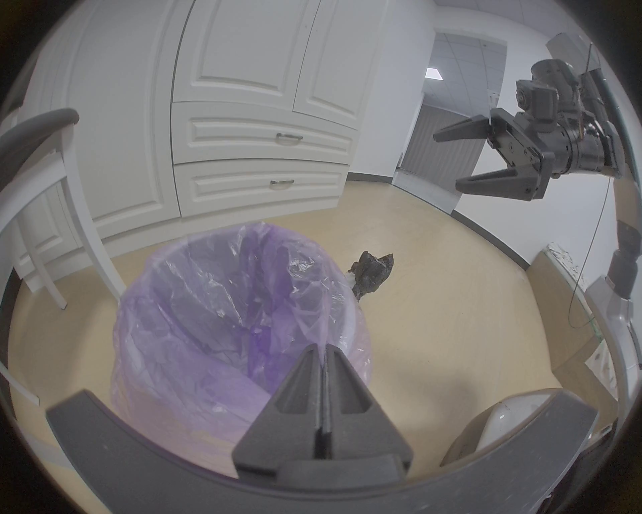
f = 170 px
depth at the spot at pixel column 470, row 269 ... 80.5 cm
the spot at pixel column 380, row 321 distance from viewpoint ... 44.7 cm
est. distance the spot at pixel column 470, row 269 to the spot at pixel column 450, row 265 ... 17.8 cm
